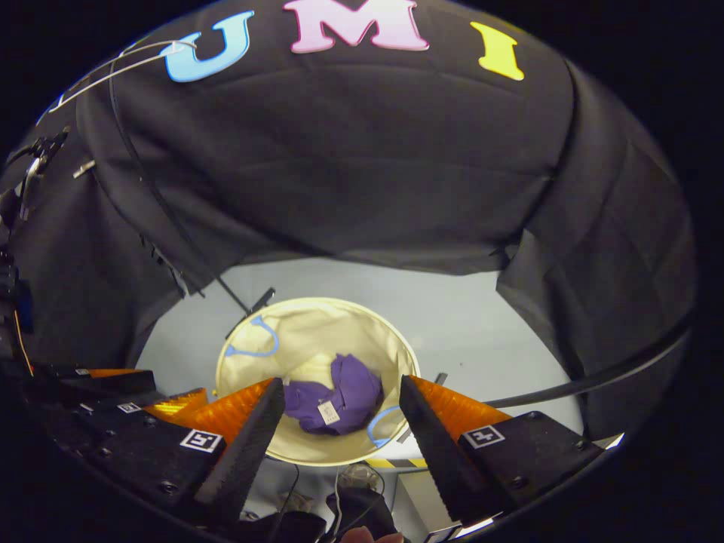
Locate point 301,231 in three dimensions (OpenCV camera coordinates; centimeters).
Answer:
(-22.6, -17.3, 87.8)

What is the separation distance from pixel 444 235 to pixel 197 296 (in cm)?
115.0

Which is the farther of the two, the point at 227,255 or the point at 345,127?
the point at 227,255

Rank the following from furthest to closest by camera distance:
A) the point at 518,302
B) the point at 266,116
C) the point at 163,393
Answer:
the point at 518,302, the point at 163,393, the point at 266,116

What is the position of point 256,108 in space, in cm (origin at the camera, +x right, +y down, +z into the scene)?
(-27.1, -51.3, 47.4)

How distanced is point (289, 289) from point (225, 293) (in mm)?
311

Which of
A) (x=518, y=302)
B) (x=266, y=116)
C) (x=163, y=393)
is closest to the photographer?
(x=266, y=116)

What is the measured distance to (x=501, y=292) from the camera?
1.00m

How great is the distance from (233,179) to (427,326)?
92.2 cm

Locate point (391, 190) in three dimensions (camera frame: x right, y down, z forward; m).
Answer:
(0.102, -0.299, 0.748)

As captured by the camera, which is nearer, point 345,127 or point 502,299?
point 345,127

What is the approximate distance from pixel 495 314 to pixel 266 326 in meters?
0.91

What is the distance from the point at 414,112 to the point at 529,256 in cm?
81.1

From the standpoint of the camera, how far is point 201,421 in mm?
72

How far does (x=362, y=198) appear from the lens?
2.532 feet

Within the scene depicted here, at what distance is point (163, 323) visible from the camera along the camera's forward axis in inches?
33.41

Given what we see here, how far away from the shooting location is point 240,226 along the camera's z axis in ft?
2.79

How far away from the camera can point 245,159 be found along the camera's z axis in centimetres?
61.3

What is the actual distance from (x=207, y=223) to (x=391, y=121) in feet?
2.53

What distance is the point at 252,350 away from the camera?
0.45m

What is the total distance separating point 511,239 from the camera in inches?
36.98

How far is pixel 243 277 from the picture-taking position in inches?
40.16

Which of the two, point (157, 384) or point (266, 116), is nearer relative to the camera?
point (266, 116)
